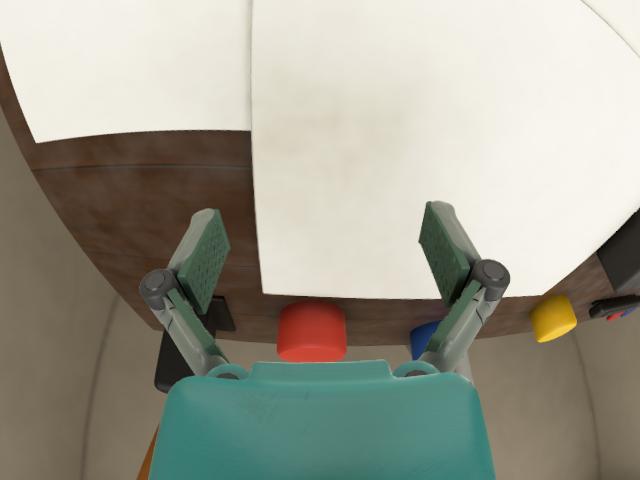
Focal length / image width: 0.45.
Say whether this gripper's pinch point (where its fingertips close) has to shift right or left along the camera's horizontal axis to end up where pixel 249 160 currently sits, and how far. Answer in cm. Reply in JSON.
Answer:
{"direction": "left", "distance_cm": 5.4}

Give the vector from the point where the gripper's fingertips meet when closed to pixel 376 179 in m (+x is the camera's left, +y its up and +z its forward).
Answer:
(-0.040, 0.037, 0.071)

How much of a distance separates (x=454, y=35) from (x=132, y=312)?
228.8 cm

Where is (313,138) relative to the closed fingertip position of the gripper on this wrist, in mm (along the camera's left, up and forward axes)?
(5, 58, 42)

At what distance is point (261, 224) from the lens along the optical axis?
0.248 metres

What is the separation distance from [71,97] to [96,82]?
0.098 ft

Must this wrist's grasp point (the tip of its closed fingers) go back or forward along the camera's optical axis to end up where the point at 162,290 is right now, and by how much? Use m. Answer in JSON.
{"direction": "back", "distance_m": 0.046}

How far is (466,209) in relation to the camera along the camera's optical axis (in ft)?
0.761

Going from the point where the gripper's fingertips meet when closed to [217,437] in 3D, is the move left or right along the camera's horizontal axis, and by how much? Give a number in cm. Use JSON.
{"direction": "left", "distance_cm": 2.1}

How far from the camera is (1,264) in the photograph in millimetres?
714

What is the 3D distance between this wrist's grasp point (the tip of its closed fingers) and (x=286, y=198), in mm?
94

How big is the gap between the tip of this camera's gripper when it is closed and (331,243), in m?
0.136

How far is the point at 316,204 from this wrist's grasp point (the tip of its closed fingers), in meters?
0.095

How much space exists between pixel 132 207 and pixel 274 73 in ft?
0.632

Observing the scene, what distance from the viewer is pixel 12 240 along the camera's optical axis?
31.02 inches

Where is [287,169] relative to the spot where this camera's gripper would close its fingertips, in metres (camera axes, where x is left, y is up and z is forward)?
(0.024, 0.042, 0.063)

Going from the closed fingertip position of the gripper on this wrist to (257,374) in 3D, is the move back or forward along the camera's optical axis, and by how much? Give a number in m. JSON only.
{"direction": "back", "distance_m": 0.077}

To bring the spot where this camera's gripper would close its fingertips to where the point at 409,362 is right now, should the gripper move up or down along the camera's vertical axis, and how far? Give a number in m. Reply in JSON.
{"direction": "down", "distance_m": 0.039}

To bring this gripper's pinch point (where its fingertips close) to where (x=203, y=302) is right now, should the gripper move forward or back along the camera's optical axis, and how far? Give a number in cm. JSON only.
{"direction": "back", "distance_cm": 2.6}

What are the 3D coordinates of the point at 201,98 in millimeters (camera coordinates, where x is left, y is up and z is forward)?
(74, 89, 155)
